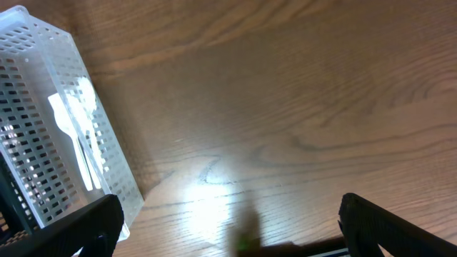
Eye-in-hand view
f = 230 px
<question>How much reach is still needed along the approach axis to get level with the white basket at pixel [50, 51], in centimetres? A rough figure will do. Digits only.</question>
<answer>25</answer>
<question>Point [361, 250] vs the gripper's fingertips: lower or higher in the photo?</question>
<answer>lower</answer>
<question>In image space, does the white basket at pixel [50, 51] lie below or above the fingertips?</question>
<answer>above</answer>
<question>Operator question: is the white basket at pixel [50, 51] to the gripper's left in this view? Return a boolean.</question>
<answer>true</answer>
